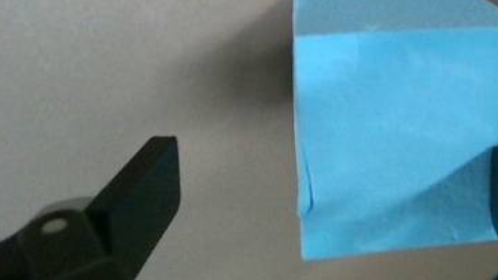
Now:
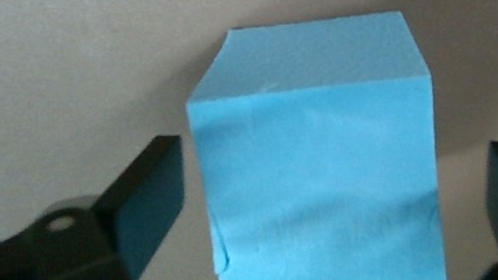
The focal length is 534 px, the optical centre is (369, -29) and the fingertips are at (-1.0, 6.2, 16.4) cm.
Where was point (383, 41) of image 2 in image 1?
[461, 2]
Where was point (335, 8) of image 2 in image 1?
out of view
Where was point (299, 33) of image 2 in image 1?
out of view
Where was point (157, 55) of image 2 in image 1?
[217, 17]
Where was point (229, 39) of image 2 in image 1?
out of view
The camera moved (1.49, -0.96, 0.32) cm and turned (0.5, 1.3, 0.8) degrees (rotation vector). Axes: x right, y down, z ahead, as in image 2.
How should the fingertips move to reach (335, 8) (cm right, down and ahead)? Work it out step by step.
In image 1: out of view, so can't triangulate
Estimated depth ≈ 18.2 cm
Right of the camera = (x - centre x) × depth / focal length = (335 - 369) × 18.2 / 534 = -1.2 cm
Down from the camera = (y - centre y) × depth / focal length = (8 - (-29)) × 18.2 / 534 = 1.3 cm
From the fingertips = (right, down, depth) - fingertips = (-1.2, 1.3, 18.2) - (-1.0, 6.2, 16.4) = (-0.2, -4.9, 1.8) cm
If I closed now, would that point be between the fingertips? no
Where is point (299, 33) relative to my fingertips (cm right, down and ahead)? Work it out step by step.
In image 1: out of view, so can't triangulate
Estimated depth ≈ 16.9 cm
Right of the camera = (x - centre x) × depth / focal length = (299 - 369) × 16.9 / 534 = -2.2 cm
Down from the camera = (y - centre y) × depth / focal length = (33 - (-29)) × 16.9 / 534 = 2.0 cm
From the fingertips = (right, down, depth) - fingertips = (-2.2, 2.0, 16.9) - (-1.0, 6.2, 16.4) = (-1.2, -4.2, 0.5) cm
If I closed now, would that point be between the fingertips? no
